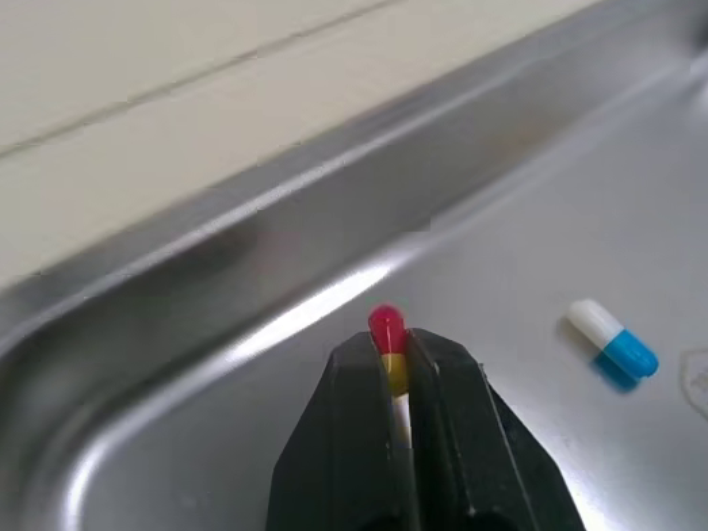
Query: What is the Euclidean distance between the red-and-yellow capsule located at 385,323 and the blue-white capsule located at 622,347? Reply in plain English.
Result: 0.06 m or so.
